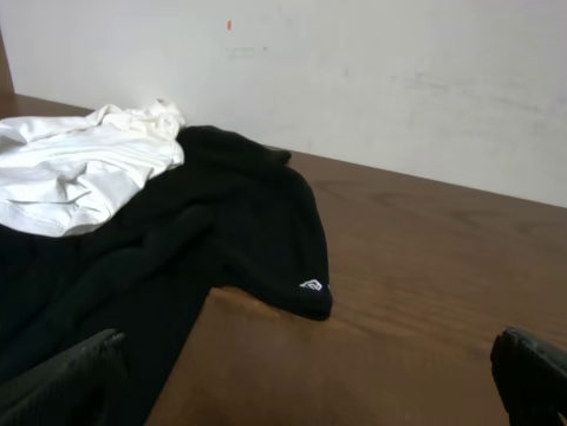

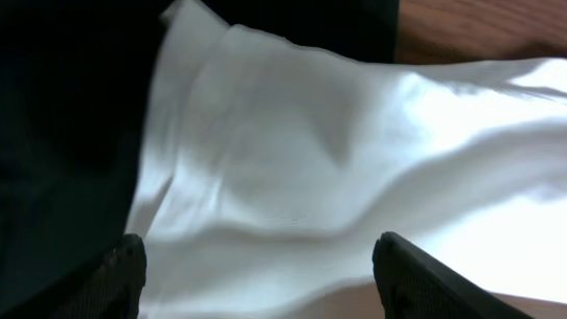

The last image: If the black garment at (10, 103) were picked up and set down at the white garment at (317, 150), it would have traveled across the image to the right.
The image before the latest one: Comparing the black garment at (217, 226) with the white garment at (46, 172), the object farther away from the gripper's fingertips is the white garment.
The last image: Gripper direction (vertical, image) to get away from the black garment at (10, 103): down.
